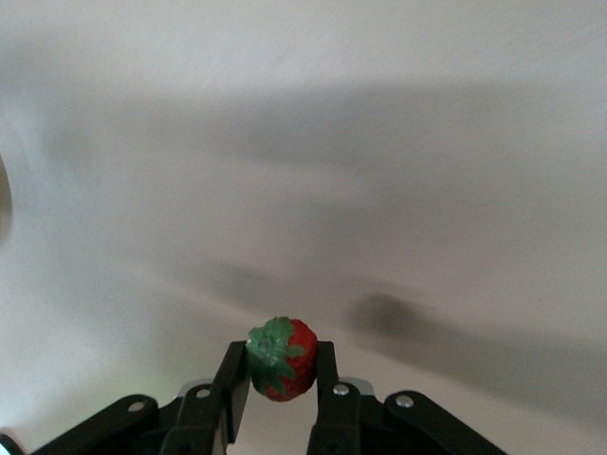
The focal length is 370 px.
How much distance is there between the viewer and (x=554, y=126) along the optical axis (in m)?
0.134

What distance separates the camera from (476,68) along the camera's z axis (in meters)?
0.138

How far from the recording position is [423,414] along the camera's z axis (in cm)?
10.2

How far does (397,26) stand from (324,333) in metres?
0.157

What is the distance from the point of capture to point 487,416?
0.180 metres

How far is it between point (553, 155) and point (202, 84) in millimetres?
171

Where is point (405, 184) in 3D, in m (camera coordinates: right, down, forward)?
(0.044, -0.020, 0.164)

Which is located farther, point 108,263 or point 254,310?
point 108,263

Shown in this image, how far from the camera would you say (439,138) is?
0.151 metres

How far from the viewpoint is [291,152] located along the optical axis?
0.186m

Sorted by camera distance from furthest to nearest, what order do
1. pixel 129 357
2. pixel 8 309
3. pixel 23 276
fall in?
pixel 8 309
pixel 23 276
pixel 129 357

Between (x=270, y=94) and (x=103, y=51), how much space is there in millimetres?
129

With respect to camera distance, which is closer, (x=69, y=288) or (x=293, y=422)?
(x=293, y=422)

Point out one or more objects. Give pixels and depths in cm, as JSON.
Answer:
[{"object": "strawberry", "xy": [282, 358], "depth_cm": 13.9}]

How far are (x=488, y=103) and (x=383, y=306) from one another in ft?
0.342

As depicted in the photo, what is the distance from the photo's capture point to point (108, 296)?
1.011 ft

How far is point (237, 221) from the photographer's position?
21.6cm

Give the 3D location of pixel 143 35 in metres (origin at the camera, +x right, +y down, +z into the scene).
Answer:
(-0.094, -0.112, 0.210)
